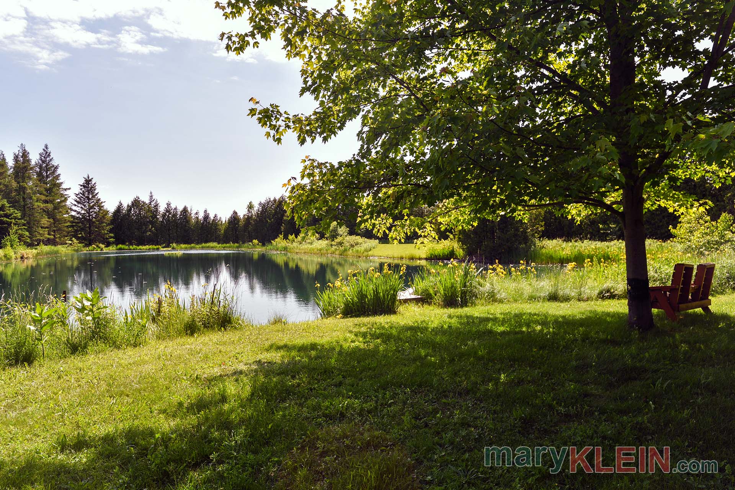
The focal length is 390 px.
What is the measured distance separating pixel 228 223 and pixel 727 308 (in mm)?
67590

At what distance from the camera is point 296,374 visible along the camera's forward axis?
4289mm

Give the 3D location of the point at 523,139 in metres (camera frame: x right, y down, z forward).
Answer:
(1.75, -1.18, 4.43)

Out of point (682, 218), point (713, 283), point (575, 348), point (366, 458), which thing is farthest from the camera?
point (682, 218)

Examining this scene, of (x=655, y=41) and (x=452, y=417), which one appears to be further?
(x=655, y=41)

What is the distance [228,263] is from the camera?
98.2ft

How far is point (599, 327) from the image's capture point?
18.0 ft

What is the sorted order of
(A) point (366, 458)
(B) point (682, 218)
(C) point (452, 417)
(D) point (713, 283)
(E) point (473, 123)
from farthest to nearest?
(B) point (682, 218) → (D) point (713, 283) → (E) point (473, 123) → (C) point (452, 417) → (A) point (366, 458)

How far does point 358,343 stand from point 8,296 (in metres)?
14.7

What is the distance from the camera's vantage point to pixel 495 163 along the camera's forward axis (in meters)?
3.95

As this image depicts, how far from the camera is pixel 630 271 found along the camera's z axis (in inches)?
205

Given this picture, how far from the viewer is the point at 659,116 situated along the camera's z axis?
145 inches

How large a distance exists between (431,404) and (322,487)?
129 cm

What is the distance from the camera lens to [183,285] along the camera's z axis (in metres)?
17.3

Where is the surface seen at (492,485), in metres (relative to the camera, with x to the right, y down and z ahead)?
(0.76, 1.46, 2.39)

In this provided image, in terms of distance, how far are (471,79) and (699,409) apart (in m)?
3.95

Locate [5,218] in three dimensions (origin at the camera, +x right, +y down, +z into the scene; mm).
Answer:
(-34256, -2515, 37281)

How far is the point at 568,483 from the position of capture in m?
2.40

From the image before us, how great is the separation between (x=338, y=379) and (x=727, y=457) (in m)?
3.02

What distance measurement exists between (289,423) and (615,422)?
2.50 meters

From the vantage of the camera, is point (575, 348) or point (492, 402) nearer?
point (492, 402)

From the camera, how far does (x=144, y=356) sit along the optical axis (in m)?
5.41

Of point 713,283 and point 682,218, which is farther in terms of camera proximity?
point 682,218
